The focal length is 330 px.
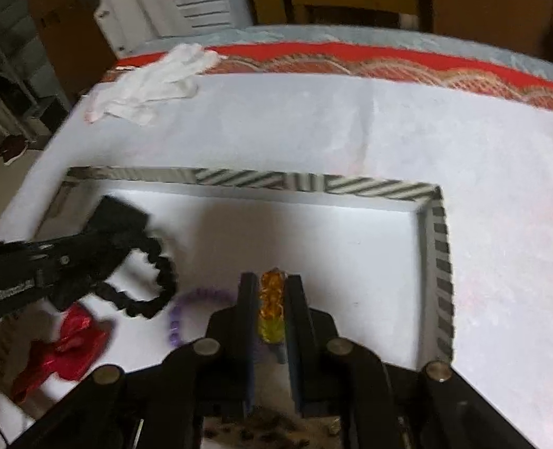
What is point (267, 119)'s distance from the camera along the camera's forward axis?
30.7cm

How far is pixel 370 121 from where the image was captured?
11.22 inches

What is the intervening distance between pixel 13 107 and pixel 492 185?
2.51 metres

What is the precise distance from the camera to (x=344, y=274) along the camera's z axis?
0.713ft

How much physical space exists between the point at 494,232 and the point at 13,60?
8.848ft

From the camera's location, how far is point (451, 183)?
240mm

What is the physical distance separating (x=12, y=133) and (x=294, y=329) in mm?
2737

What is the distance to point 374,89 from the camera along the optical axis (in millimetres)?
308

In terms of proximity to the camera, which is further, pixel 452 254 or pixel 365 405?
pixel 452 254

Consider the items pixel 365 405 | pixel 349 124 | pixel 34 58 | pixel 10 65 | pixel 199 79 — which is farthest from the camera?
pixel 34 58

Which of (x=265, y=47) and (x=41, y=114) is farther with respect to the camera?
(x=41, y=114)

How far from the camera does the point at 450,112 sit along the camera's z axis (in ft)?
0.91

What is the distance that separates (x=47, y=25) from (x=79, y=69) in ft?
0.68

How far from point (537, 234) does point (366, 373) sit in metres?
0.24

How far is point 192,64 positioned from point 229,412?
1.329ft

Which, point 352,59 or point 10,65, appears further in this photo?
point 10,65

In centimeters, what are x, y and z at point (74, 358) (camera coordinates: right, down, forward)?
(-14.2, 9.9, 18.3)

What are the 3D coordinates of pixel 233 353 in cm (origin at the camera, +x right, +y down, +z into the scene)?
(-1.1, 3.5, 8.2)

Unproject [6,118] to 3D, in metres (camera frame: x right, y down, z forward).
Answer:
(-1.980, -0.732, 1.645)

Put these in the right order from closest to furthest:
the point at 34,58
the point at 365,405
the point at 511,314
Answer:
the point at 365,405
the point at 511,314
the point at 34,58

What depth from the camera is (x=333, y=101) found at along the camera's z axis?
30.7cm

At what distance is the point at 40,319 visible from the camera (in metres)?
0.23

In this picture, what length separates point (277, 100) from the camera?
12.59 inches
